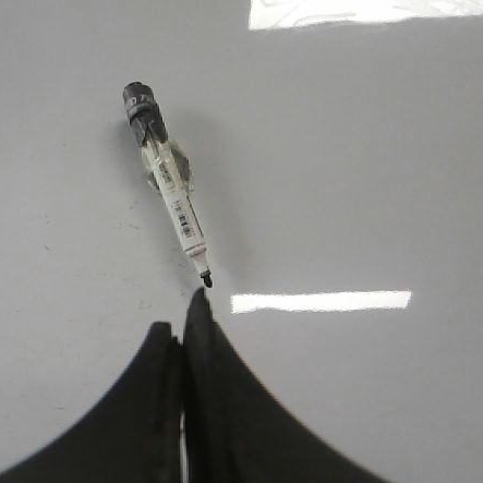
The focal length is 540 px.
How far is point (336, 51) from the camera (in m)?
0.367
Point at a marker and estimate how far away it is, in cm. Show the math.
Position in the image: (166, 162)
Edge pixels: (138, 82), (206, 285)
Apparent size = √((206 - 138)² + (285 - 82)²) = 214 px
Physical size ≈ 13.4 cm
Distance from the camera = focal length × physical size / apparent size = 540 × 13.4 / 214 = 33.8 cm
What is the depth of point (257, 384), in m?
0.087
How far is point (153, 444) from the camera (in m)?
0.067
